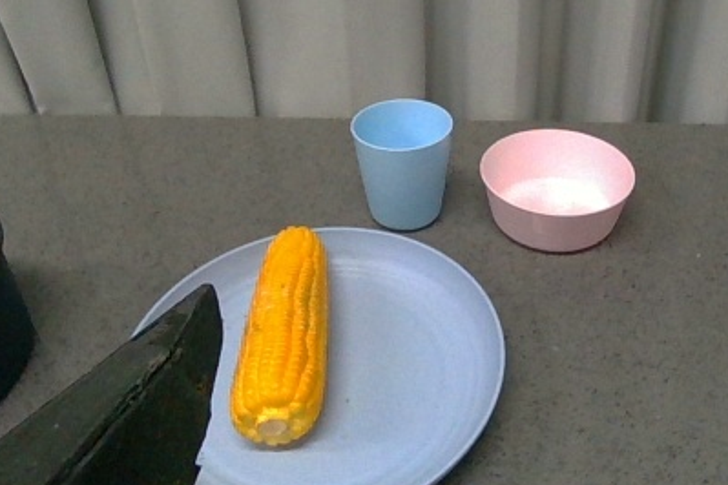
[request] Estimate depth: the corn. Answer in millimeters.
[reply] about 405 millimetres
[request] Set the gripper width for the corn: how wide is it in millimeters?
[reply] about 48 millimetres
